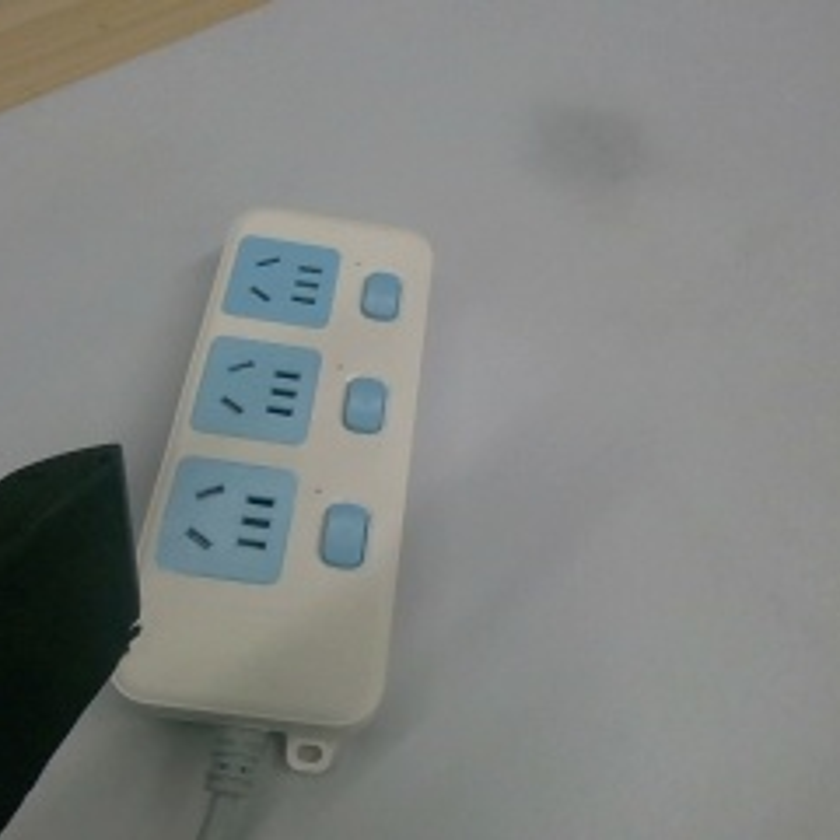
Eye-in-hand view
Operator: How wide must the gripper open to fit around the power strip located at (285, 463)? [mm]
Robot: about 70 mm
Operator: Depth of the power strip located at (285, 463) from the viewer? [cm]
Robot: about 22.1 cm
